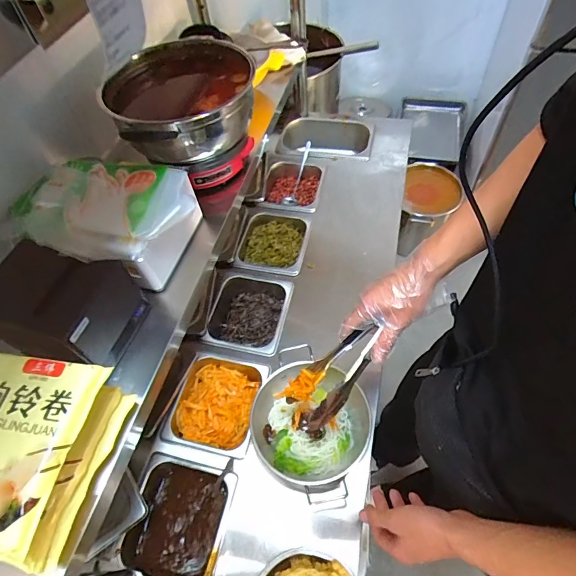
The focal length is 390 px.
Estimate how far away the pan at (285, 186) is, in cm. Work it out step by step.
Opposite edges: (265, 181), (320, 188)
Real size ≈ 14.6 cm
Apparent size = √((320 − 265)² + (188 − 181)²) = 55 px
Distance = focal length × real size ÷ apparent size = 390 × 14.6 ÷ 55 = 103.5 cm
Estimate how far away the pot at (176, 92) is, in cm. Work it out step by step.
Opposite edges: (99, 100), (253, 100)
Real size ≈ 25.9 cm
Apparent size = 253 − 99 = 154 px
Distance = focal length × real size ÷ apparent size = 390 × 25.9 ÷ 154 = 65.6 cm
